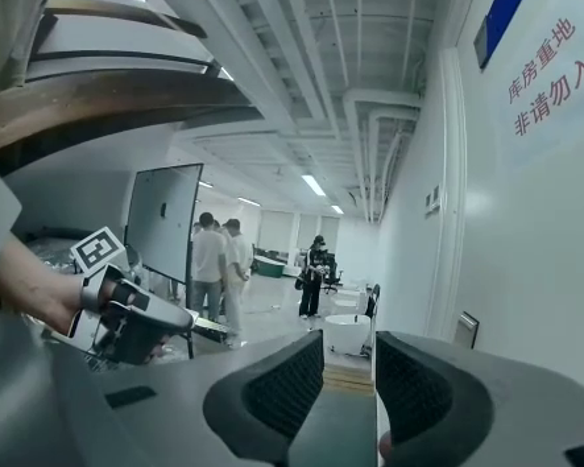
From where the camera stands, is the point at (396,129) or the point at (281,329) closer?
Checking the point at (396,129) against the point at (281,329), the one with less depth is the point at (396,129).
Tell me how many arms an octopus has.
An octopus has eight arms.
How much extra distance from the camera does the point at (273,306) have compared with the point at (359,141)? No need to be exact.
Relative to the point at (359,141), the point at (273,306) is further back by 2.6 m.
Which is the closer of the two, the point at (531,217) or the spot seen at (466,327)?
Between the spot seen at (466,327) and the point at (531,217), the nearer to the camera turns out to be the point at (531,217).
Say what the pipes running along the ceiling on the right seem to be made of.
They seem to be made of metal or plastic, painted white.
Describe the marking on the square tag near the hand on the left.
A black-and-white blocky square code
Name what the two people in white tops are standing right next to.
A large dark upright panel or screen
